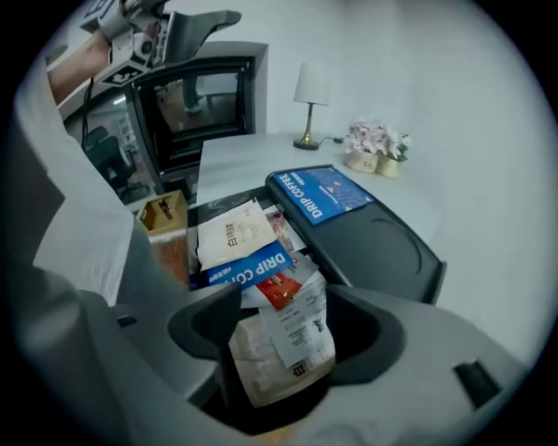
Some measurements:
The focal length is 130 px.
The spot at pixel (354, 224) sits 14.0 centimetres from the camera.
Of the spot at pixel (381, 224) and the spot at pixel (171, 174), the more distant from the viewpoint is the spot at pixel (171, 174).
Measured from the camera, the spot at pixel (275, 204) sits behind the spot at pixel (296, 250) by 5.3 centimetres.
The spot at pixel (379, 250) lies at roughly 11.7 centimetres from the camera.
